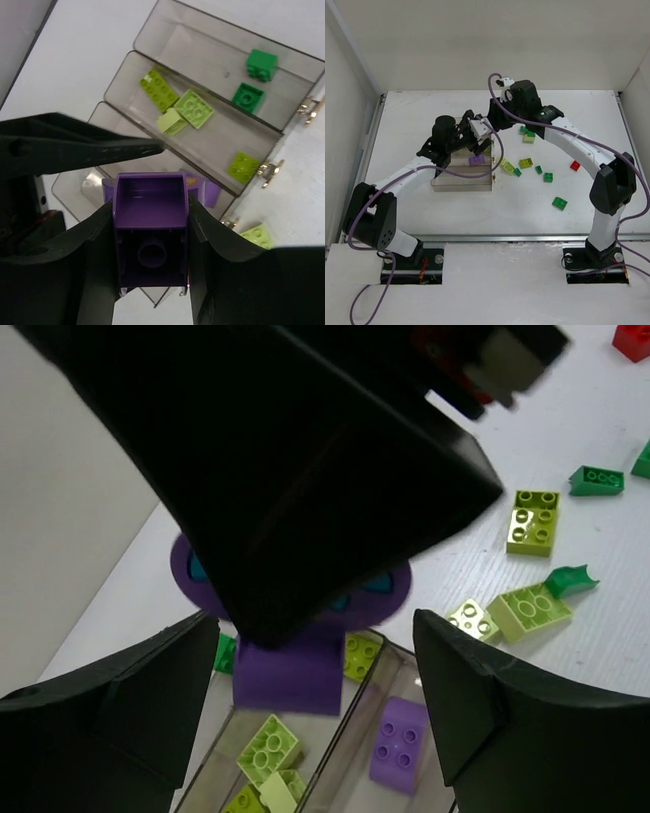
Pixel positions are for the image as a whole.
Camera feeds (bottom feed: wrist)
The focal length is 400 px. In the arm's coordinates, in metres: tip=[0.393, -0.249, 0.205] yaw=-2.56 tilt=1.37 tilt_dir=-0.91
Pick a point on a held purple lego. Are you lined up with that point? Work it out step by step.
Held purple lego: pixel (289, 676)
Where the gripper would land if lowered vertically: (413, 696)
Offset right in the picture ≈ 0.010 m (measured in the arm's xy plane; from this camera angle, the point appears left of the landing spot)
Offset up in the picture ≈ -0.029 m (measured in the arm's xy plane; from this camera angle, the point appears above the landing spot)
Picture right, in the arm's axes = (cos(yaw), sin(yaw)) = (cos(-2.56), sin(-2.56)) = (-0.836, -0.549)
Picture up, in the arm's axes = (-sin(yaw), cos(yaw)) = (0.549, -0.836)
Move = offset right × picture right + offset up × picture up = 0.010 × (-0.836, -0.549) + (-0.029) × (0.549, -0.836) = (-0.024, 0.019) m
New position = tip + move = (0.393, -0.249) + (-0.024, 0.019) = (0.369, -0.230) m
Distance to move = √((-0.024)² + 0.019²) = 0.031 m
Lined up (within 0.02 m)? 0.031 ≥ 0.02, so no
